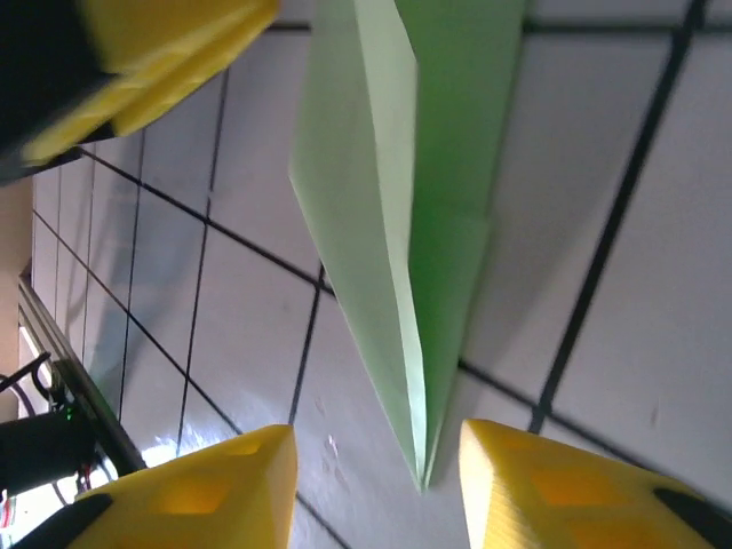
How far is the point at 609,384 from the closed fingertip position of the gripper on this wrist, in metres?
0.066

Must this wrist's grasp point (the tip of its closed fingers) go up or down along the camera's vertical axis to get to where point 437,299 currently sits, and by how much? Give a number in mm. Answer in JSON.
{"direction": "up", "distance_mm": 28}

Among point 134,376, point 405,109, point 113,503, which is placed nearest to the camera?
point 113,503

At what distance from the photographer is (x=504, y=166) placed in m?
0.132

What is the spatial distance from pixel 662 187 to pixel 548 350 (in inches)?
1.98

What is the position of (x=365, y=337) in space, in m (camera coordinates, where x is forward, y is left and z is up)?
(0.175, 0.000, -0.023)

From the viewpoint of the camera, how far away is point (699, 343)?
0.103 metres

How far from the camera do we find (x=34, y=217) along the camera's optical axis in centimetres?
53.4

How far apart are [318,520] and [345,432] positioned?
5.0 centimetres

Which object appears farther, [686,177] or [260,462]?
[686,177]

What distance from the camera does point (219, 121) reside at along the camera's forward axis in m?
0.239

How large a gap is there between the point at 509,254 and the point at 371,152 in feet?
0.217

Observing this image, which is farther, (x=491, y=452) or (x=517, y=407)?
(x=517, y=407)

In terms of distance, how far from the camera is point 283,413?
215 millimetres

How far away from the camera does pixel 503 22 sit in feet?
0.424

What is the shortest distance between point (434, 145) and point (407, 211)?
0.077 ft

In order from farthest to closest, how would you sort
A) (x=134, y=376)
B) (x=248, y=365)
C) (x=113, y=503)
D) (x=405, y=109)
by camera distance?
(x=134, y=376) > (x=248, y=365) > (x=405, y=109) > (x=113, y=503)

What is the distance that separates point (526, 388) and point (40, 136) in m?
0.131

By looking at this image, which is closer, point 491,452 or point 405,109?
point 491,452

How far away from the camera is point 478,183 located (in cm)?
13.8

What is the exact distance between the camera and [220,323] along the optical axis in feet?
0.821

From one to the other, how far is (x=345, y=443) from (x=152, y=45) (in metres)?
0.156

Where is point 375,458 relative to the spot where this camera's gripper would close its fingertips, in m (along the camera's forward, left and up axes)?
(0.082, -0.002, -0.035)

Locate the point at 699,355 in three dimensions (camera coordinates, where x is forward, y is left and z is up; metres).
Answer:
(0.103, -0.077, -0.017)

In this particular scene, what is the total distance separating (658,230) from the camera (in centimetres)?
10.7

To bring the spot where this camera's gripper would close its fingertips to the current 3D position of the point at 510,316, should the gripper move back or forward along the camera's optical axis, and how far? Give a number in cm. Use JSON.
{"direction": "forward", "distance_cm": 4.1}

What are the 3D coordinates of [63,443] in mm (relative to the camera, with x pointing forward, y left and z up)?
(389, 263, -143)
